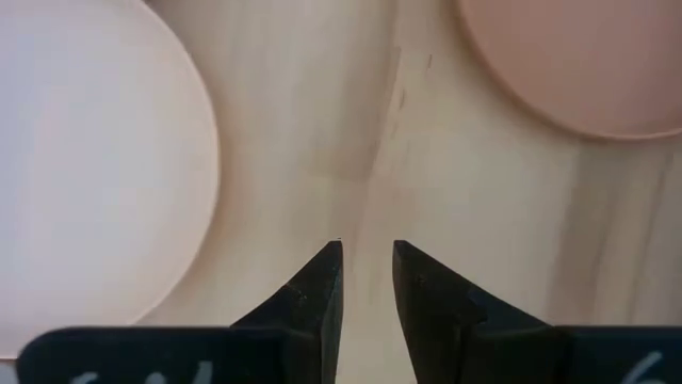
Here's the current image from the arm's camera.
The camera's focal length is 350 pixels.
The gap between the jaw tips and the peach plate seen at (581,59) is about 161mm.
